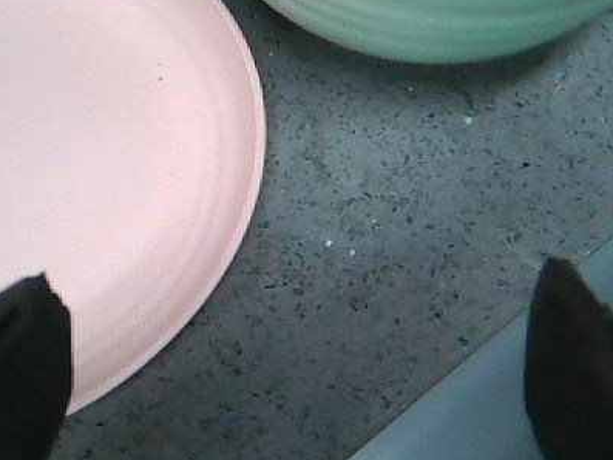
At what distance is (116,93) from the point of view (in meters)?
0.27

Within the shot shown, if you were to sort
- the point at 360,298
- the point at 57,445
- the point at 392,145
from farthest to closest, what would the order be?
the point at 392,145 > the point at 360,298 > the point at 57,445

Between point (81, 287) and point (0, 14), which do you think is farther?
point (0, 14)

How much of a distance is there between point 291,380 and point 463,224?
82mm

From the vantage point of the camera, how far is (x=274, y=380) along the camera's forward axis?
0.24 meters

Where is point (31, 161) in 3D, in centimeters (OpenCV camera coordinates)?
(-9.5, -2.4, 26.2)

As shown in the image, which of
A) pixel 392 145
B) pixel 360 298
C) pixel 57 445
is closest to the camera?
pixel 57 445

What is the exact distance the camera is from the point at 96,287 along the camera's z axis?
24.8cm

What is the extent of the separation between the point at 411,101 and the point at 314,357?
10.5 cm

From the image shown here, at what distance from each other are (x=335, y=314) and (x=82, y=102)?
11.8cm

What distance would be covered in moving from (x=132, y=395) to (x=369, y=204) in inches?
3.98

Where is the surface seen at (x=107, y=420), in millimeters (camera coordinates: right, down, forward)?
(-60, 57, 236)

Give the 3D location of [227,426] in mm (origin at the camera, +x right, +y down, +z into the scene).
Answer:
(-24, 60, 238)

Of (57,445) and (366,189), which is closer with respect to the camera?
(57,445)

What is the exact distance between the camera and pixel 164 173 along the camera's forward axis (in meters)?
0.27

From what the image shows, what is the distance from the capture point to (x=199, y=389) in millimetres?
241

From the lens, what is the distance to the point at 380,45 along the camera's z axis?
230 mm

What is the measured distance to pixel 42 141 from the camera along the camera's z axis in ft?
0.87

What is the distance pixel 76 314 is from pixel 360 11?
0.13 m

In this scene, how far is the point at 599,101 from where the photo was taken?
29.3cm

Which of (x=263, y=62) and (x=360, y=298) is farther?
(x=263, y=62)

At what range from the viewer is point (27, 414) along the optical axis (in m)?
0.09

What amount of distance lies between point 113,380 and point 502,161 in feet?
0.51
